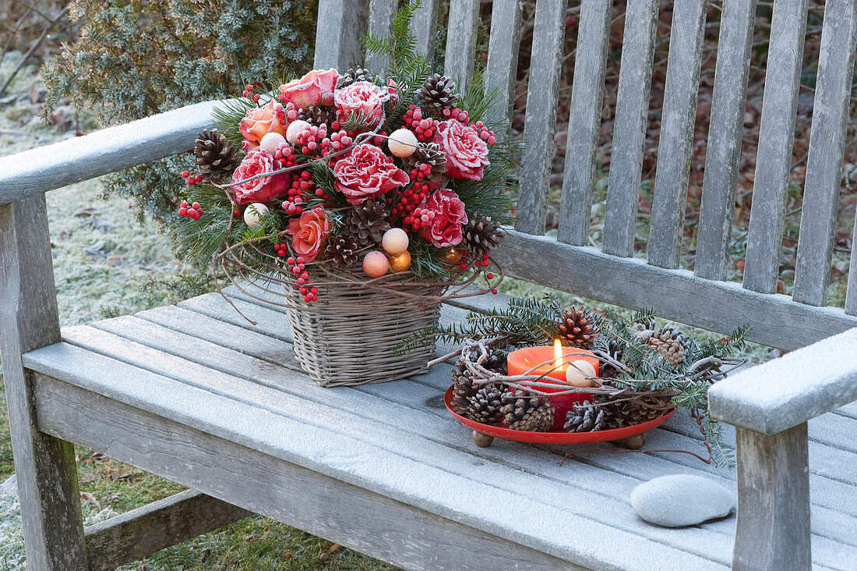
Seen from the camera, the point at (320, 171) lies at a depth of 169 cm.
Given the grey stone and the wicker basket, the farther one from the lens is the wicker basket.
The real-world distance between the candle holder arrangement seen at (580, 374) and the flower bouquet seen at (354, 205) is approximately 33 cm.
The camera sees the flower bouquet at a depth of 168 cm.
